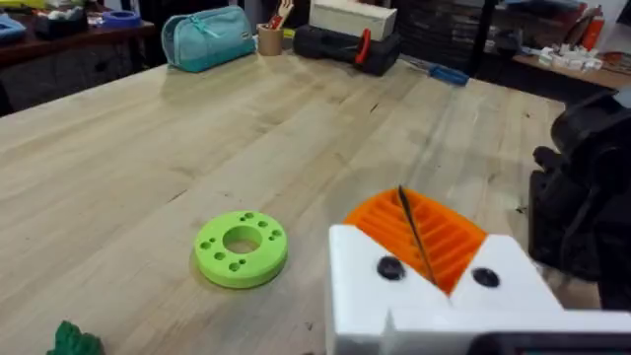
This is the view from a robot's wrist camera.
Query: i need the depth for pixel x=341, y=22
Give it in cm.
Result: 86.3
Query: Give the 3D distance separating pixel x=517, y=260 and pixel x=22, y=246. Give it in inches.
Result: 16.3
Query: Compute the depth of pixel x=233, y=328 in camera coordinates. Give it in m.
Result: 0.298
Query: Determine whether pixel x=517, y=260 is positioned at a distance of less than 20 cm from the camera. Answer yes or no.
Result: yes
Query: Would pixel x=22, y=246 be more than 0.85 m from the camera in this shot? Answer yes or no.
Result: no
